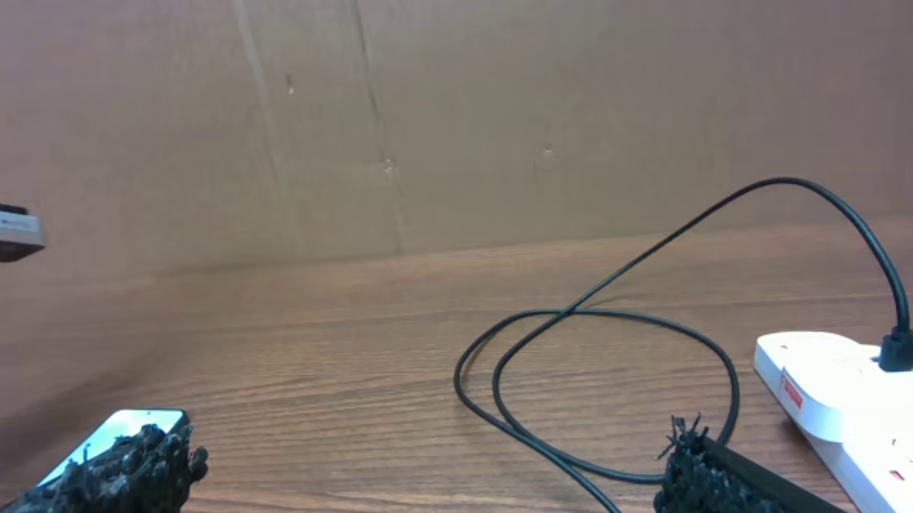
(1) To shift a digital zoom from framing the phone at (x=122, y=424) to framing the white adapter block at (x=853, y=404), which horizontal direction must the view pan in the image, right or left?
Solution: Right.
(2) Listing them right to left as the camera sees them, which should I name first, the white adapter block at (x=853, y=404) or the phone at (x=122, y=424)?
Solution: The white adapter block.
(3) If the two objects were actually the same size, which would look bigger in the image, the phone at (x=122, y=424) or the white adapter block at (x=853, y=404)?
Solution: The white adapter block.
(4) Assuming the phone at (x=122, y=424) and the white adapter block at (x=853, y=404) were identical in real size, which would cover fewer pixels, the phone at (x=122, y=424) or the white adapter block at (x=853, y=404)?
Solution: The phone.
